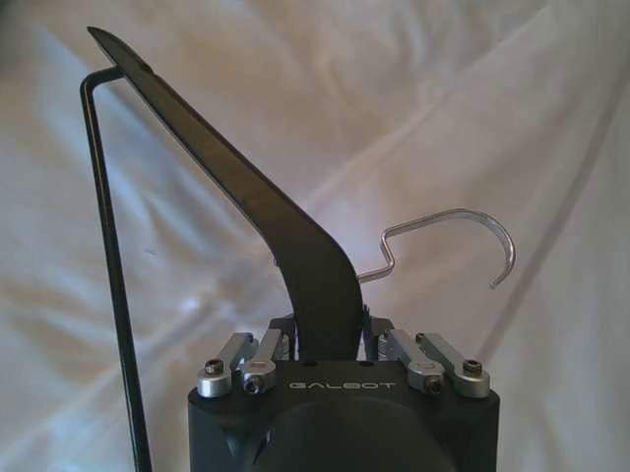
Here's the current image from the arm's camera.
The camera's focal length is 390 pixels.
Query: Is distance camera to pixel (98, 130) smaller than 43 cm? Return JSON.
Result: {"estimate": true}
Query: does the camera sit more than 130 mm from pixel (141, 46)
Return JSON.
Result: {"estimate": true}
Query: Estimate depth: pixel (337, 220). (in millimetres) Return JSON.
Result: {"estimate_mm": 305}
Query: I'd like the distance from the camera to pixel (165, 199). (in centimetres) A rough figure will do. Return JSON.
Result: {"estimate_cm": 29}
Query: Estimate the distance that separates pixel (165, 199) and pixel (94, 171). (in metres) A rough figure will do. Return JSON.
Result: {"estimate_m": 0.05}
